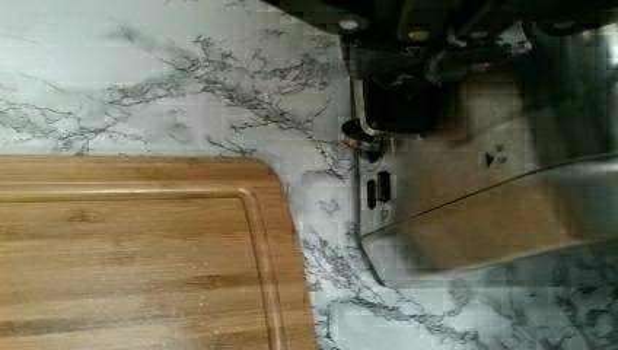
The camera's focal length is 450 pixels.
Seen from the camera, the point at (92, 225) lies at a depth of twenty-three centimetres.
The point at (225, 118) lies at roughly twenty-eight centimetres from the camera.
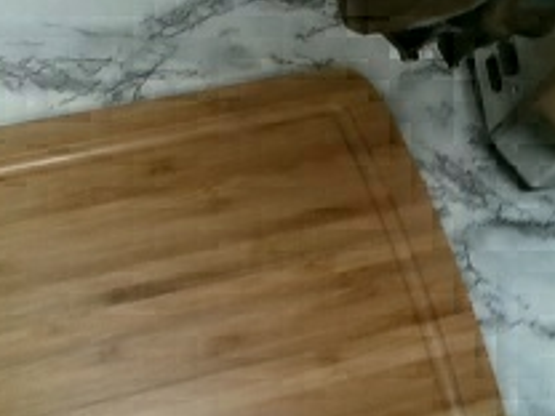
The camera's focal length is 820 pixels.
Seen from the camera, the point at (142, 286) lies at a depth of thirty-four centimetres.
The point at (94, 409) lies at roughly thirty-three centimetres from the camera.
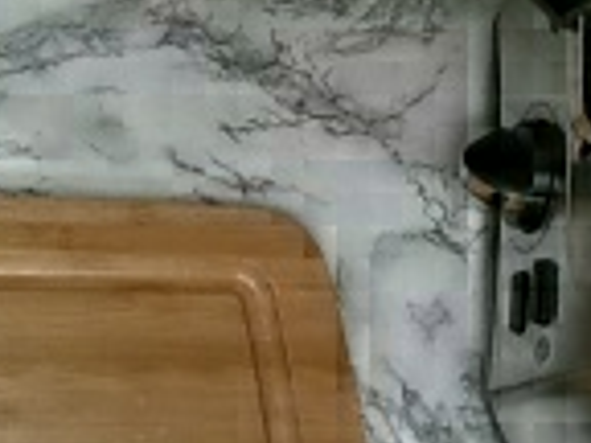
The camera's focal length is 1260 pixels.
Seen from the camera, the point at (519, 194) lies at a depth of thirty-one centimetres.
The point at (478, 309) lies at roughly thirty-six centimetres from the camera.
